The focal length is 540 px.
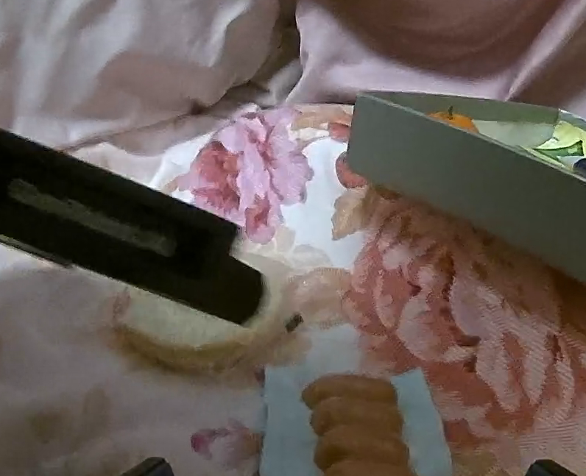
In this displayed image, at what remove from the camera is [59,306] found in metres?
0.23

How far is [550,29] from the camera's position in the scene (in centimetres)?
40.1

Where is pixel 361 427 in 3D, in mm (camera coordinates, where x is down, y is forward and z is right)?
(64, 176, 23)

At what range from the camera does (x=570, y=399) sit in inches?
7.43

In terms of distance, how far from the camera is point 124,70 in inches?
13.57

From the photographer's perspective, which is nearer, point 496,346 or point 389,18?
point 496,346

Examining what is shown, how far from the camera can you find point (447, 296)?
0.24 m

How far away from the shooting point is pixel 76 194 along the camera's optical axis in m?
0.10

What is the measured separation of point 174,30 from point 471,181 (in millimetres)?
259

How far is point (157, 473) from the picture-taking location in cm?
10.7

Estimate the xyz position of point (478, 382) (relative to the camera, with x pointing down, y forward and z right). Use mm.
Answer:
(58, 207, 76)

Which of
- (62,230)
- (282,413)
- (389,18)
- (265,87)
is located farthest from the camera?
(265,87)

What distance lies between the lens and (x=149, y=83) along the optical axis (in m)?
0.37

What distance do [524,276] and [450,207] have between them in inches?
1.74

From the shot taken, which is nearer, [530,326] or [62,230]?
[62,230]

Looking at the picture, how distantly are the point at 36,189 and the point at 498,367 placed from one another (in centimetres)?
18.5

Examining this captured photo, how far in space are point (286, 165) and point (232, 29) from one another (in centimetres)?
15.0

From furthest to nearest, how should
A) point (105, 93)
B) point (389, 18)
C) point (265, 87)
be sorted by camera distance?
point (265, 87)
point (389, 18)
point (105, 93)

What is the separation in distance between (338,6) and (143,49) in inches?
6.42

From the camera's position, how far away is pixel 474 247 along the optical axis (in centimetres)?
23.2

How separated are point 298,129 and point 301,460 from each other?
0.687 ft

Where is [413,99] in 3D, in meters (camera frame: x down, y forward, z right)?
(-0.071, 0.266, 0.059)

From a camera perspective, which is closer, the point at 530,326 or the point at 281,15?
the point at 530,326
